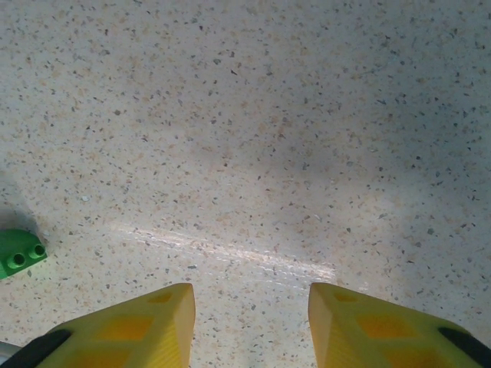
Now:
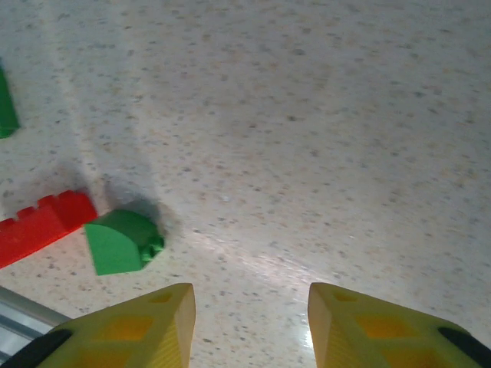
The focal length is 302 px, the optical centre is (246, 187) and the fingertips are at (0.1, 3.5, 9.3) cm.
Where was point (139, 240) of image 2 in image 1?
[8, 252]
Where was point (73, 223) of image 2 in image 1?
out of view
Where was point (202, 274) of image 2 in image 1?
[87, 272]
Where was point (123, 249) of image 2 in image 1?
out of view
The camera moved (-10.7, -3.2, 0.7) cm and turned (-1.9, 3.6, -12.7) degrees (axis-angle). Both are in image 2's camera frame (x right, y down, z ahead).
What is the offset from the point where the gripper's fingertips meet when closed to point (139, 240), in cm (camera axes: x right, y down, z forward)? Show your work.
Same point in image 1: (8, 252)
Lens distortion: small
Without the rotation = (8, 252) rotated by (1.9, -3.6, 12.7) degrees = (-31, 186)
Shift in x = -31 - 139 = -170 px
Pixels from centre = -31 - 246 = -277 px
Depth = (focal length * move right - pixels from centre * move ahead) / shift = (302 * (-10.7) - (-277) * 0.7) / (-170) = (-3231.4 - (-193.9)) / (-170) = -3037.5 / (-170) = 17.9 cm
Right of the camera = (x - centre x) * depth / focal length = (139 - 246) * 17.9 / 302 = -6.3 cm
Down from the camera = (y - centre y) * depth / focal length = (240 - 187) * 17.9 / 302 = 3.1 cm
Offset = (right, down, depth) - fingertips = (-6.3, 3.1, 17.9) - (0.1, 3.5, 9.3) = (-6.4, -0.4, 8.6) cm
Is that point where the fingertips would close? no
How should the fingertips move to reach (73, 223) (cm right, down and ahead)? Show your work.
Same point in image 1: out of view, so can't triangulate
Depth ≈ 17.5 cm
Right of the camera ≈ -10.2 cm
Down from the camera ≈ 2.1 cm
Offset = (right, down, depth) - fingertips = (-10.2, 2.1, 17.5) - (0.1, 3.5, 9.3) = (-10.3, -1.4, 8.2) cm
Is that point where the fingertips would close? no
